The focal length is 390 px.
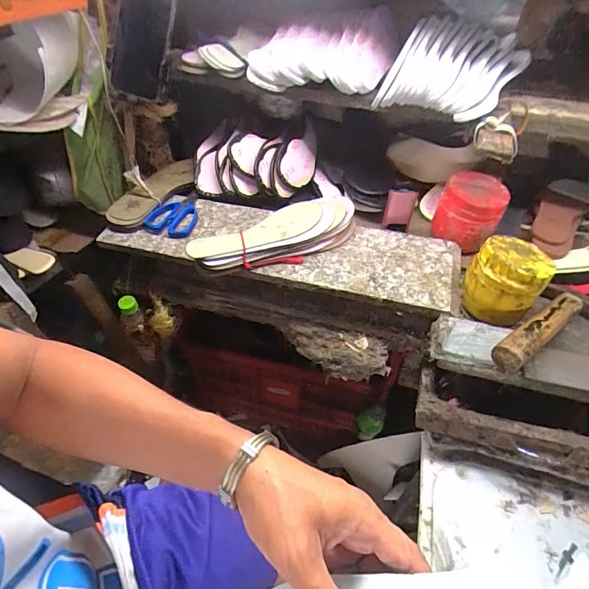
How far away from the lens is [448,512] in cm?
53.3

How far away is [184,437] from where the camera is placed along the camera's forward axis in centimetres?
30.9

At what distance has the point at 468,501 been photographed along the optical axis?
543 millimetres

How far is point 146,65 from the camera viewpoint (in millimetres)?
727

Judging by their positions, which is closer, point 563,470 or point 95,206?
point 563,470

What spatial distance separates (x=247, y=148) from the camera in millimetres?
684

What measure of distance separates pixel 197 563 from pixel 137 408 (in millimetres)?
256

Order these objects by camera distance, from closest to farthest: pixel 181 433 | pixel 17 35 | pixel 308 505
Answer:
pixel 308 505
pixel 181 433
pixel 17 35

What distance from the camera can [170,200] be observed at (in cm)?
73.0

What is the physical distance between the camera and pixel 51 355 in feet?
1.125

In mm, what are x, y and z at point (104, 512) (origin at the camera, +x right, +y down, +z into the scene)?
(-218, 250, 452)

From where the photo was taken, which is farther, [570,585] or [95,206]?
[95,206]

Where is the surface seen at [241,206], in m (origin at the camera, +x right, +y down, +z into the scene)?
(-0.095, -0.156, 0.702)

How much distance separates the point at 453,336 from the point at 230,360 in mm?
529

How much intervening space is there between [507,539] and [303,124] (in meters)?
0.892

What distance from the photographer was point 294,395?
96.0cm

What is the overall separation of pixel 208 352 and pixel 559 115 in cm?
78.2

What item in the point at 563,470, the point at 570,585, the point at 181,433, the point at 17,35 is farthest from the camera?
the point at 17,35

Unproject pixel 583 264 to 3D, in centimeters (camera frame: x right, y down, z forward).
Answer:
(44.2, -4.6, 60.3)

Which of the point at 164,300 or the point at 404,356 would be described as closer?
the point at 404,356

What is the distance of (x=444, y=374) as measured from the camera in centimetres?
60.5

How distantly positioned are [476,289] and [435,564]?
360 millimetres

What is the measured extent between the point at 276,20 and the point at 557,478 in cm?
86.8
